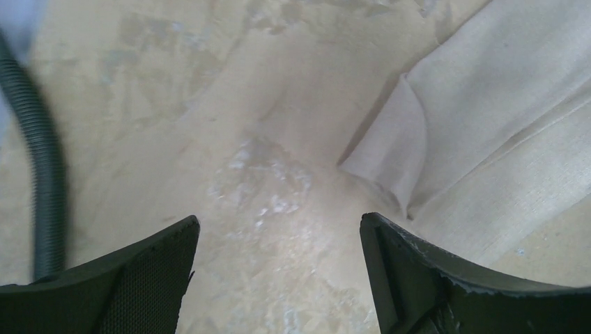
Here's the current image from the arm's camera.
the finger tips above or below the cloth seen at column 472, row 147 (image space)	below
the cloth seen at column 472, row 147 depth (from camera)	244 mm
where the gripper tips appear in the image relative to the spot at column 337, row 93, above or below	below
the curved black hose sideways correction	242 mm left
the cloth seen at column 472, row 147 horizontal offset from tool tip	149 mm right
